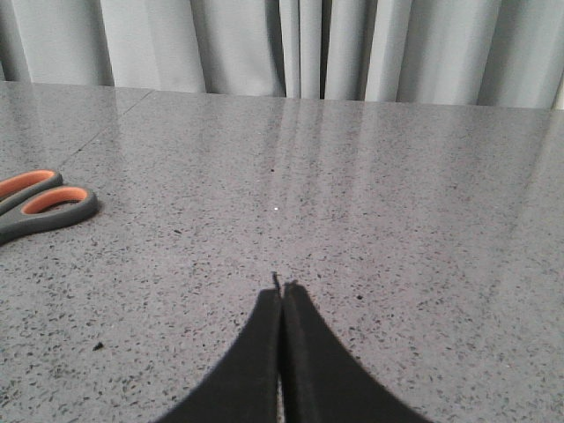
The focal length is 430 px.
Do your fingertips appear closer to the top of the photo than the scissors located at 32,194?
No.

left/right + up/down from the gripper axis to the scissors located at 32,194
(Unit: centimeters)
It's 17.4 cm to the left and 3.0 cm down.

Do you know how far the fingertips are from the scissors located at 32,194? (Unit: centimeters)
Distance is 25.9 cm.

